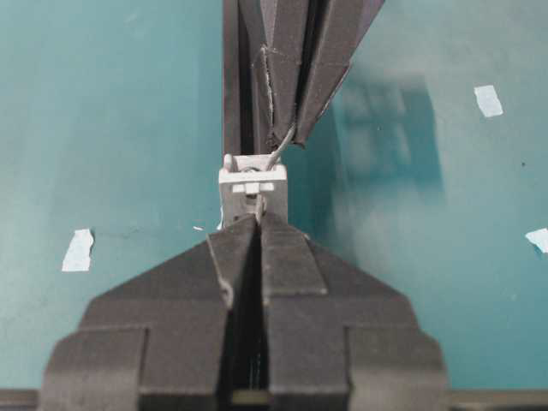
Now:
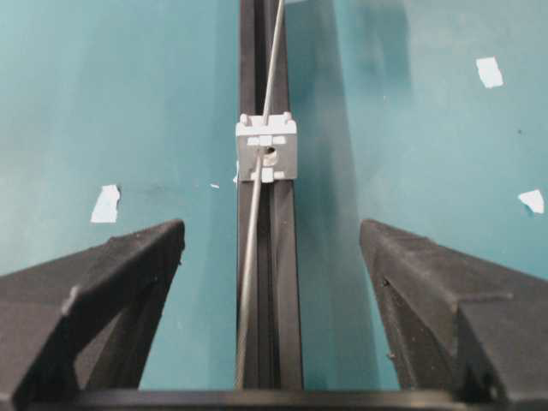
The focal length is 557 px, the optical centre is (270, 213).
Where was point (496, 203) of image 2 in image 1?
[501, 243]
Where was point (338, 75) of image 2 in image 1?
[329, 105]
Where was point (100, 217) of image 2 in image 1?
[72, 266]
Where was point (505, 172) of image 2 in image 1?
[510, 209]
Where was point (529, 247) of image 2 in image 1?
[539, 292]
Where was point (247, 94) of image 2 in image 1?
[231, 132]
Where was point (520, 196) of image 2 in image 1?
[527, 235]
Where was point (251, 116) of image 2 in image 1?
[236, 157]
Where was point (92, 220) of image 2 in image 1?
[63, 269]
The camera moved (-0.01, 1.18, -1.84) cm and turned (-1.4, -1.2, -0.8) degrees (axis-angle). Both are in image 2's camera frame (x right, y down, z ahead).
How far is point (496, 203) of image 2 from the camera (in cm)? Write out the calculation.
Match in image 1: (501, 243)
Lens distortion: small
With the camera's turn undone = (501, 243) rotated by (1.4, 1.2, 0.8) degrees = (514, 233)
Parallax in y = 233 − 203 = 30 px
Pixels from centre = 233 − 213 = 20 px
Depth = (focal length × move down − pixels from centre × move ahead) ÷ parallax = (557 × 1.18 − 20 × (-1.84)) ÷ 30 = (657.26 − (-36.8)) ÷ 30 = 694.06 ÷ 30 = 23.1 cm
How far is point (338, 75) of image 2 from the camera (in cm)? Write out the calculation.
Match in image 1: (329, 105)
Lens distortion: small
With the camera's turn undone = (329, 105) rotated by (1.4, 1.2, 0.8) degrees = (343, 91)
Parallax in y = 91 − 75 = 16 px
Pixels from centre = 91 − 213 = -122 px
Depth = (focal length × move down − pixels from centre × move ahead) ÷ parallax = (557 × 1.18 − (-122) × (-1.84)) ÷ 16 = (657.26 − 224.48) ÷ 16 = 432.78 ÷ 16 = 27.0 cm
